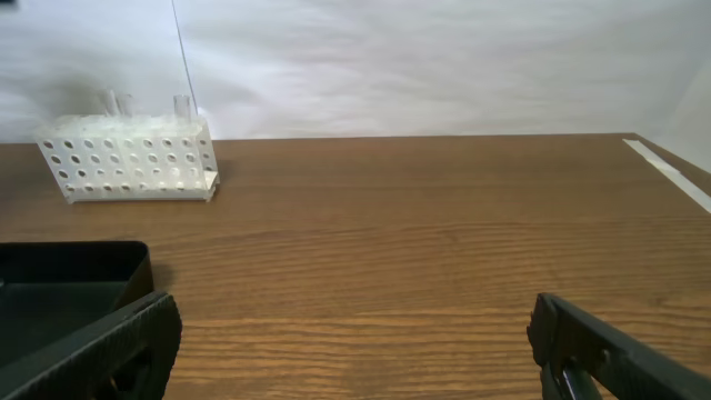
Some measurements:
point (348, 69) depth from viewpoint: 571 mm
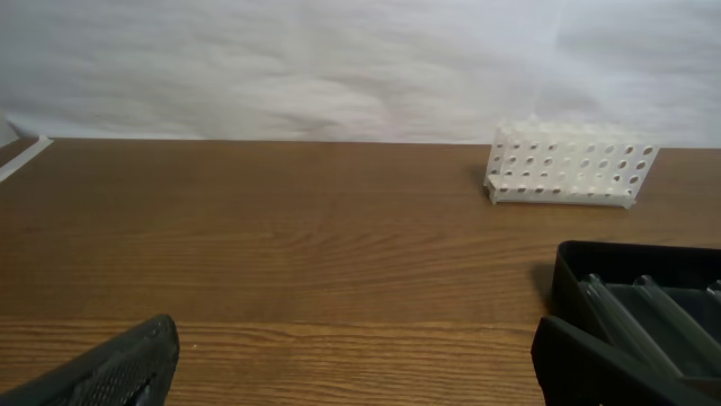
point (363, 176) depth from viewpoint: 528 mm
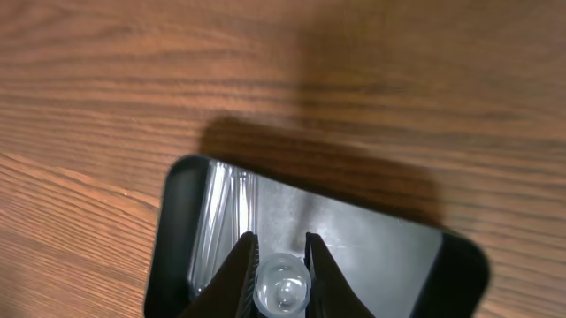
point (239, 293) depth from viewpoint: 69 mm
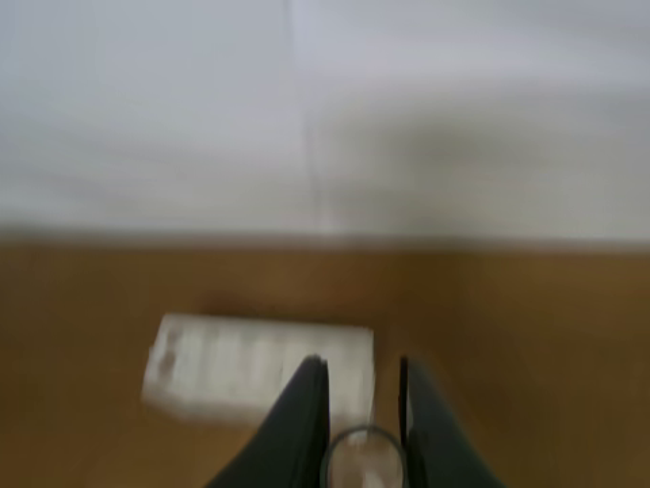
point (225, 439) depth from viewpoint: 410 mm
